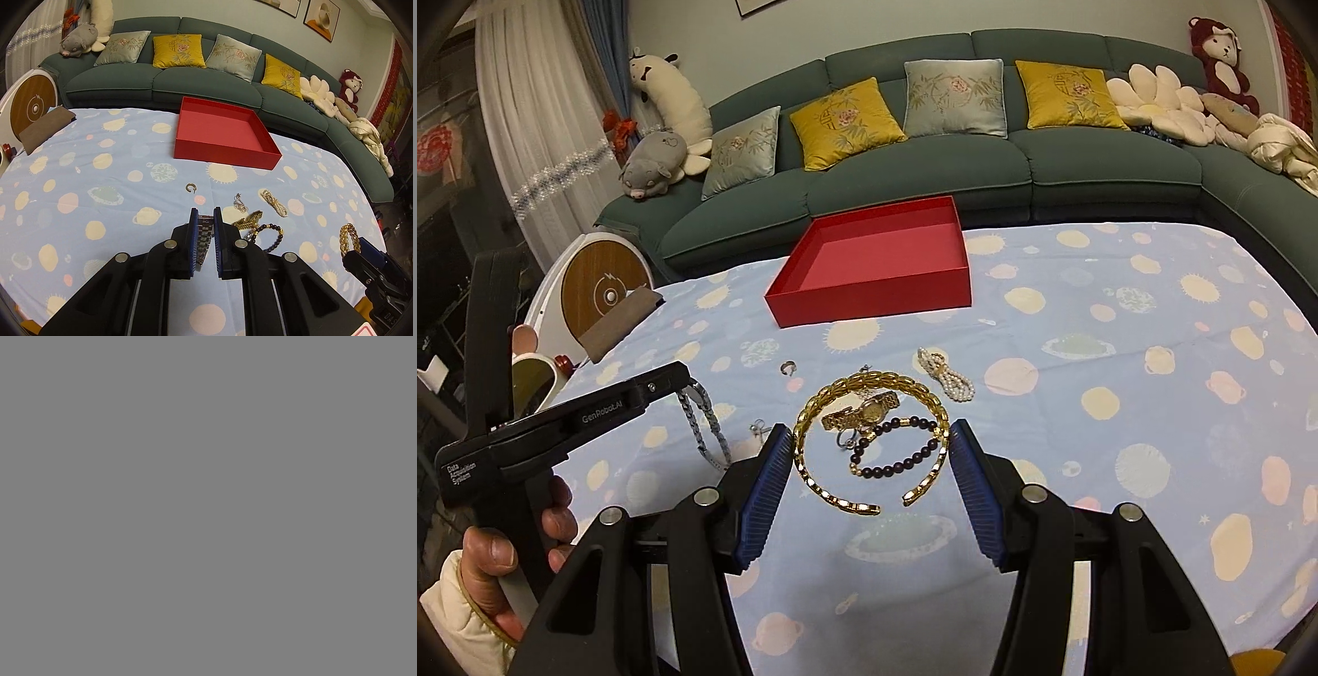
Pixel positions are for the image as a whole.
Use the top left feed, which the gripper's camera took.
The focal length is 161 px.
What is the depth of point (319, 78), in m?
1.312
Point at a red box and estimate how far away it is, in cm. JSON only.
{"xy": [224, 152], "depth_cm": 32.4}
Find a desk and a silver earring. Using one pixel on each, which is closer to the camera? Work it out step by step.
Desk: at (77, 181), depth ≈ 23.0 cm
Silver earring: at (239, 204), depth ≈ 28.2 cm
Depths: 23.0 < 28.2
Closer: desk
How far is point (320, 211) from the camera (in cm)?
31.4
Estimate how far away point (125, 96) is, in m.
0.828
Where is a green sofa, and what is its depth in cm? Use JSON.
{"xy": [196, 85], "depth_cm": 85.5}
